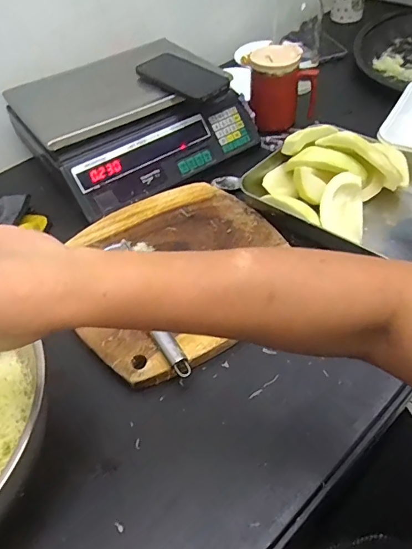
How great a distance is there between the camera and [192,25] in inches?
42.52

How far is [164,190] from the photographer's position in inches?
27.50

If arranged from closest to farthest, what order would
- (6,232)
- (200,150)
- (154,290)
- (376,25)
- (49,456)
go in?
(154,290) < (6,232) < (49,456) < (200,150) < (376,25)

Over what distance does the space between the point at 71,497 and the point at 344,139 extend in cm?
56.9

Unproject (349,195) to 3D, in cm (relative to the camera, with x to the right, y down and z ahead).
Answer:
(20.5, -11.3, 61.2)

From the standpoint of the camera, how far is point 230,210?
64.8cm

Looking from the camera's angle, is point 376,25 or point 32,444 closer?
point 32,444

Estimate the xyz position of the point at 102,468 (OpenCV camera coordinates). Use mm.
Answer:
(-104, 195, 430)

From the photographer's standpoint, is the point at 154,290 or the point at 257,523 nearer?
the point at 154,290

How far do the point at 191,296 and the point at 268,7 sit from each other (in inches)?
42.19

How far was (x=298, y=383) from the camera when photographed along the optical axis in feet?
1.568

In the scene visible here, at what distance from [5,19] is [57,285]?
66.5 cm

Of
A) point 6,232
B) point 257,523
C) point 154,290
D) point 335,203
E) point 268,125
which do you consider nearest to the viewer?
point 154,290

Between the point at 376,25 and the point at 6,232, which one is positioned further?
the point at 376,25

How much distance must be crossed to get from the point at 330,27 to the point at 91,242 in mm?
983

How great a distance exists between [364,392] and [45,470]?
339mm

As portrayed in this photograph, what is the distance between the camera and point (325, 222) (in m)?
0.596

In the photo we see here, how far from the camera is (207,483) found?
41.8cm

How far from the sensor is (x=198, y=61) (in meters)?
0.760

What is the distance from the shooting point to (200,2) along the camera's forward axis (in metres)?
1.051

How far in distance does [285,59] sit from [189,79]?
0.597 ft

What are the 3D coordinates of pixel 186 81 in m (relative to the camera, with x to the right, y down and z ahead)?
(-0.031, -0.318, 0.704)

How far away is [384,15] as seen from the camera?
1.088 meters
